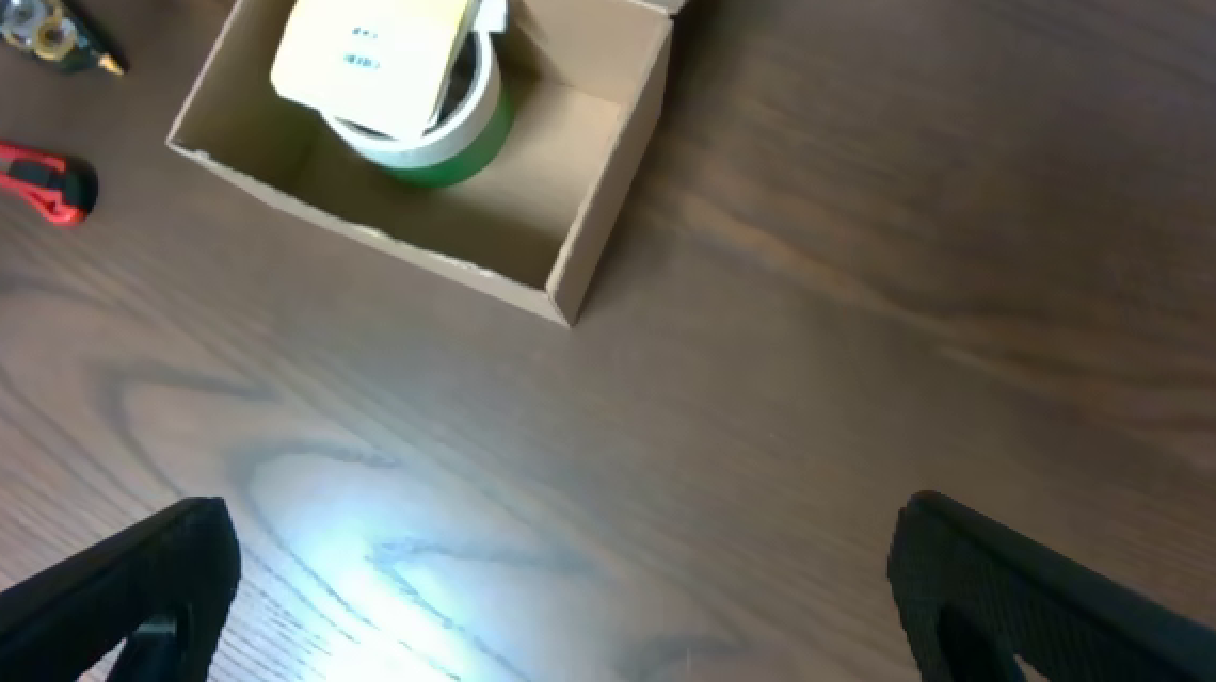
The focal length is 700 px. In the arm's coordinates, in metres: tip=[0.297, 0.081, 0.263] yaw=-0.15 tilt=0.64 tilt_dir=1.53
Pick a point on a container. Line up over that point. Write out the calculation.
Container: at (598, 214)
Spot straight below the gripper: (606, 471)
Offset right in the image: about -0.001 m
Offset up in the image: about 0.115 m
Image right, in the arm's axes = (cos(yaw), sin(yaw)) = (cos(-0.15), sin(-0.15)) = (0.989, -0.149)
Image up, in the arm's axes = (-sin(yaw), cos(yaw)) = (0.149, 0.989)
Move = offset right * image right + offset up * image up = -0.001 * (0.989, -0.149) + 0.115 * (0.149, 0.989) = (0.016, 0.114) m
Goal = tip + move = (0.297, 0.081) + (0.016, 0.114) = (0.313, 0.195) m
Distance to move = sqrt(0.016^2 + 0.114^2) = 0.115 m
Lined up already (within 0.02 m)? 0.115 >= 0.02, so no
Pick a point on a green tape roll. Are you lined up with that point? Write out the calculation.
Green tape roll: at (442, 128)
Spot straight below the gripper: (606, 471)
Offset right in the image: about -0.072 m
Offset up in the image: about 0.156 m
Image right, in the arm's axes = (cos(yaw), sin(yaw)) = (cos(-0.15), sin(-0.15)) = (0.989, -0.149)
Image up, in the arm's axes = (-sin(yaw), cos(yaw)) = (0.149, 0.989)
Move = offset right * image right + offset up * image up = -0.072 * (0.989, -0.149) + 0.156 * (0.149, 0.989) = (-0.048, 0.165) m
Goal = tip + move = (0.297, 0.081) + (-0.048, 0.165) = (0.249, 0.246) m
Distance to move = sqrt((-0.048)^2 + 0.165^2) = 0.172 m
Lined up (within 0.02 m)? 0.172 >= 0.02, so no
